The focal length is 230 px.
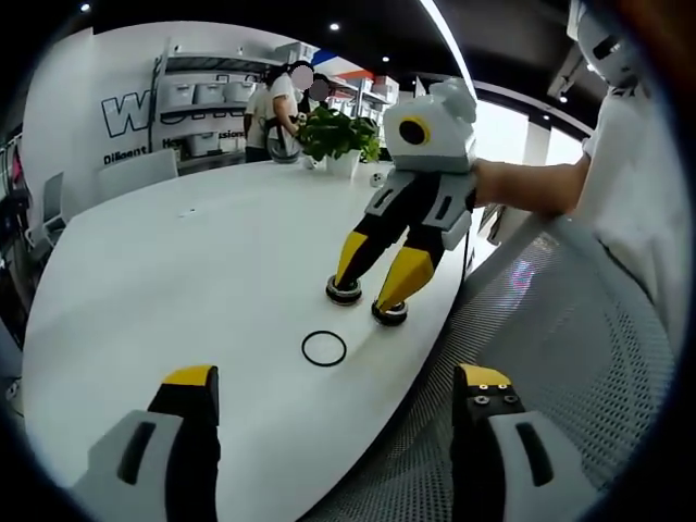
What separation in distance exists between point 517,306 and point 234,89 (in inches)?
99.81

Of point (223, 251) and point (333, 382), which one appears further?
point (223, 251)

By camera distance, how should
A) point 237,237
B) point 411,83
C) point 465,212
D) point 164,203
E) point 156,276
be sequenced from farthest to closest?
point 411,83, point 164,203, point 237,237, point 156,276, point 465,212

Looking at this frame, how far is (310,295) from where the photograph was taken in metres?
0.282

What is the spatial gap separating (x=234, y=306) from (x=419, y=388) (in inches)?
8.81

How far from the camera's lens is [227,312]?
23.6 cm

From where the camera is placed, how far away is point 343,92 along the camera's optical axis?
317.6cm

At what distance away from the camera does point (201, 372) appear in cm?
8.6

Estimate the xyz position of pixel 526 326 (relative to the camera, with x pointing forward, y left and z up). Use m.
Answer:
(0.178, -0.192, -0.065)

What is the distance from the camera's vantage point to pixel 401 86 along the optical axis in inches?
174.71

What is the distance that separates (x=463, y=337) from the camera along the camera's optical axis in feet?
0.863

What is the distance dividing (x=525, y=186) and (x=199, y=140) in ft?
8.301

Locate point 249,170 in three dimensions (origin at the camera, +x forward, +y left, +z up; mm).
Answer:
(955, 444, 448)

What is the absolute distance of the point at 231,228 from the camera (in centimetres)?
41.3

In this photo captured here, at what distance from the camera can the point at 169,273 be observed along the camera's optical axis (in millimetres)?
274

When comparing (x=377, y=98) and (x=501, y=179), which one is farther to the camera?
(x=377, y=98)

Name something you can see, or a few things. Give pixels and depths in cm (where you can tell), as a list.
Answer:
- thin black rubber ring (324,348)
- white table (197,273): 28.6 cm

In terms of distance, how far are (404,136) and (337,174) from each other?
0.825m
